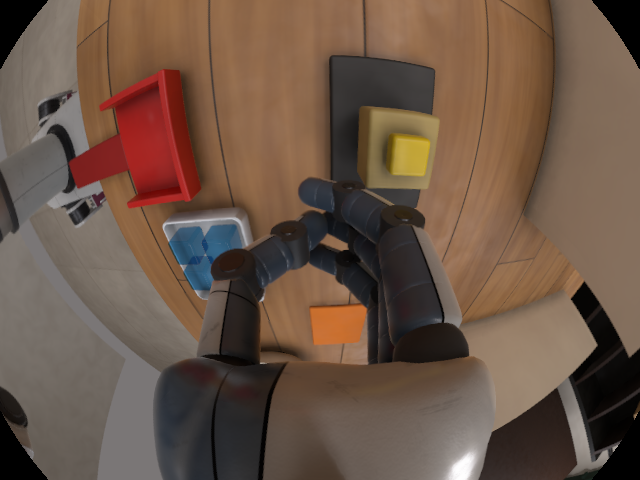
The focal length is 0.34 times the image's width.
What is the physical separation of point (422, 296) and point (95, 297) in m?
3.143

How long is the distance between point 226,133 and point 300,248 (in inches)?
5.41

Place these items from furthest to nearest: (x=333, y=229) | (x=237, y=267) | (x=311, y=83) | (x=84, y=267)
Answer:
(x=84, y=267), (x=311, y=83), (x=333, y=229), (x=237, y=267)

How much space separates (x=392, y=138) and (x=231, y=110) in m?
0.137

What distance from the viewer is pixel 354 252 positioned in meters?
0.120

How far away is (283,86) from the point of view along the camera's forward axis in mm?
147

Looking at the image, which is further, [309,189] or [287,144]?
[287,144]

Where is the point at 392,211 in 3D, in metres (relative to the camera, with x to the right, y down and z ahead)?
(0.028, -0.011, 0.079)

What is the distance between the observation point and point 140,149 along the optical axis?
6.15 inches

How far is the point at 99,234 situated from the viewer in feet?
3.374

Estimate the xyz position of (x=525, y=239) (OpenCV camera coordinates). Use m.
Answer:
(0.351, -0.001, 0.256)

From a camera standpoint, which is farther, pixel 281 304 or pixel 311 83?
pixel 281 304

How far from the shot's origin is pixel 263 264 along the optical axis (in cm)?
9.7

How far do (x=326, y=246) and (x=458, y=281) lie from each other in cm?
28.3

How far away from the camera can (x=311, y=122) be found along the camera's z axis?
167 mm

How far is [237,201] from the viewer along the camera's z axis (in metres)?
0.210

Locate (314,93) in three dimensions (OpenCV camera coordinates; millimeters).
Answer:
(-5, -121, 152)

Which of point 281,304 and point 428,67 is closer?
point 428,67

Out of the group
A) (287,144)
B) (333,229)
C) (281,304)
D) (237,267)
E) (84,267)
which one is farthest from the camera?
(84,267)

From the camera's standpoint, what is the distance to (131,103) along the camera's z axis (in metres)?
0.126

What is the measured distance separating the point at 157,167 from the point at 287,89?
0.149 metres

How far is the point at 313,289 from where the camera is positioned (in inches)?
11.58

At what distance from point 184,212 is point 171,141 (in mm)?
92
